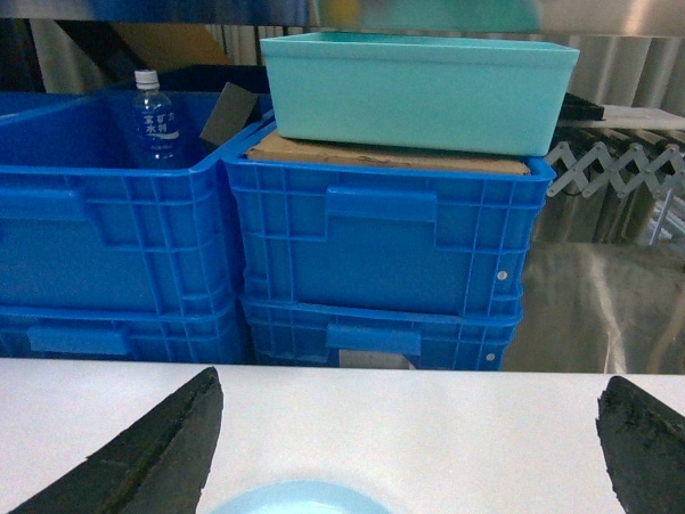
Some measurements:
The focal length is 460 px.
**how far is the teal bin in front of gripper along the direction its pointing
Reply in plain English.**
In the gripper's forward direction, the gap from the tips to the teal bin measures 0.42 meters.

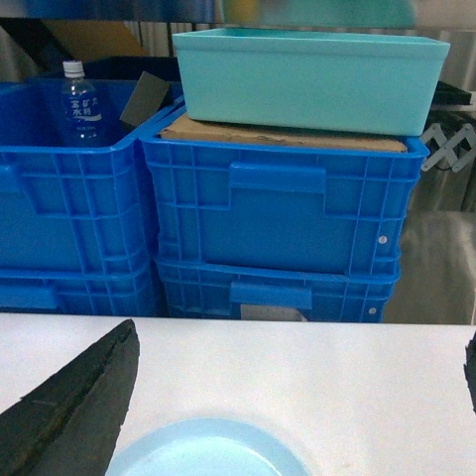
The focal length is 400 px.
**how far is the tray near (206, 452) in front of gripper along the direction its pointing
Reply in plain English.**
In the gripper's forward direction, the gap from the tips to the tray near (206, 452) measures 0.13 meters.

